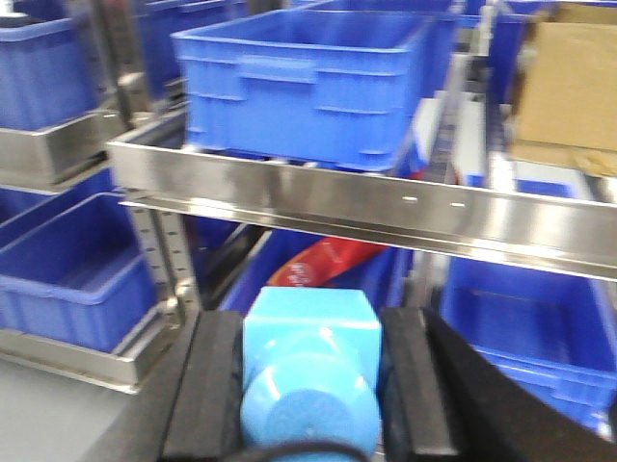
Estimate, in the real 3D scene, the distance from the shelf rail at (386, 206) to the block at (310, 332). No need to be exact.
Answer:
about 54 centimetres
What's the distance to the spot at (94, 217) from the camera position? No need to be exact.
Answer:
about 147 centimetres
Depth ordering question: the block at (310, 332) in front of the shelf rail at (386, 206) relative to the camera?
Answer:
yes
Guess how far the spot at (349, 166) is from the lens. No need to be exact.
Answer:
about 67 centimetres
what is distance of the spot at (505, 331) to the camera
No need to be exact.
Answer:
about 115 centimetres
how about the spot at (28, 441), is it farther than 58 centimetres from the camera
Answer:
yes
